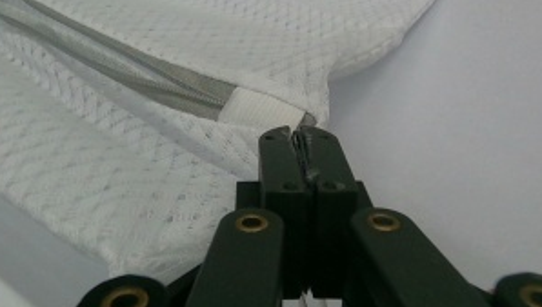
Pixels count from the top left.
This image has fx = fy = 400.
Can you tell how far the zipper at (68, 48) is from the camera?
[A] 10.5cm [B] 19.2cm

B

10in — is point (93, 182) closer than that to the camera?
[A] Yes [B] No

A

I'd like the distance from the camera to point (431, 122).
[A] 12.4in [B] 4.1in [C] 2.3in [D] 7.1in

D

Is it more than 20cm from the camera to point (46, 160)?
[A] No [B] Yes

A

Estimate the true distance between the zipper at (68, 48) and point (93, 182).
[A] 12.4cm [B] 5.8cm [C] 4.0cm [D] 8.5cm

D

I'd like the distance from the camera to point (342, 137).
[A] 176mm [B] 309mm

A

